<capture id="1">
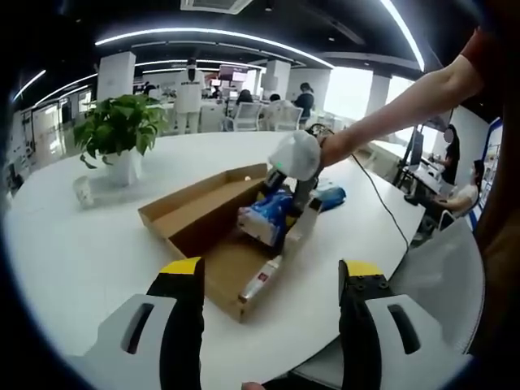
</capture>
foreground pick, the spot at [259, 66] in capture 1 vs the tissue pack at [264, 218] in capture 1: tissue pack at [264, 218] in capture 1
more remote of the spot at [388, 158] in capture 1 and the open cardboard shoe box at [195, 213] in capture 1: spot at [388, 158] in capture 1
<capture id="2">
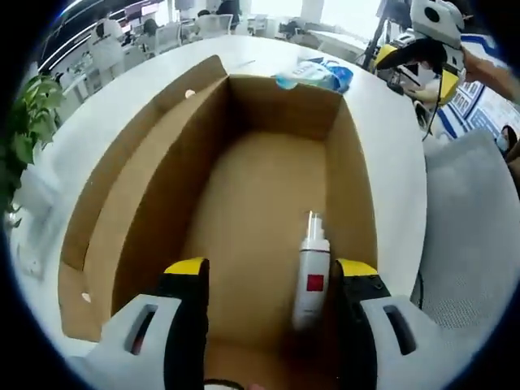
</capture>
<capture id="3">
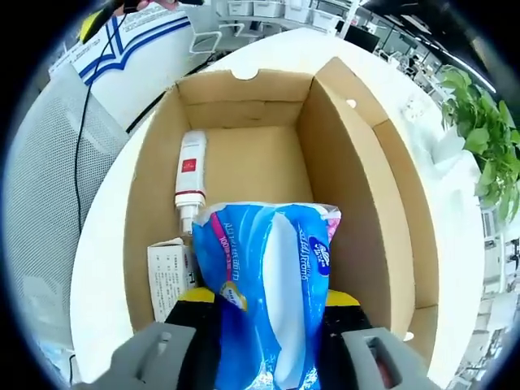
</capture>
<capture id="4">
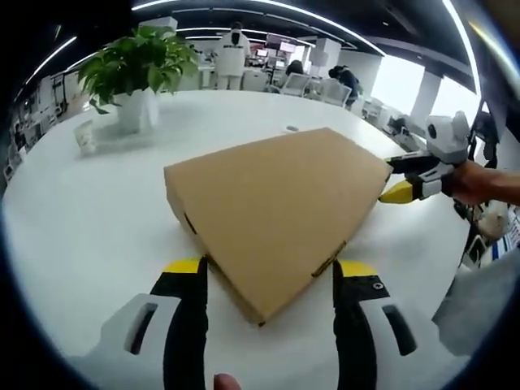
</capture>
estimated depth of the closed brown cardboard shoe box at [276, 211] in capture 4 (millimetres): 130
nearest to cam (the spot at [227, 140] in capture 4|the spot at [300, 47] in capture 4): spot at [227, 140] in capture 4
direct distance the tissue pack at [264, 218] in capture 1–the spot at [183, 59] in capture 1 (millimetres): 7082
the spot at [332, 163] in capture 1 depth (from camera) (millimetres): 303
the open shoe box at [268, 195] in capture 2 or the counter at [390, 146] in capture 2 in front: open shoe box
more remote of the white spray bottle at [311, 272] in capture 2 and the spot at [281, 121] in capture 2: spot at [281, 121] in capture 2
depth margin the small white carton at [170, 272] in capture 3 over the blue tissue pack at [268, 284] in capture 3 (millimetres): 22
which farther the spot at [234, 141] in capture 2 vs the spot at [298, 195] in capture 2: spot at [234, 141] in capture 2
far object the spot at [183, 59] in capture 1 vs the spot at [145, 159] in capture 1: spot at [183, 59] in capture 1
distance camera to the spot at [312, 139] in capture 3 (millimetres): 176
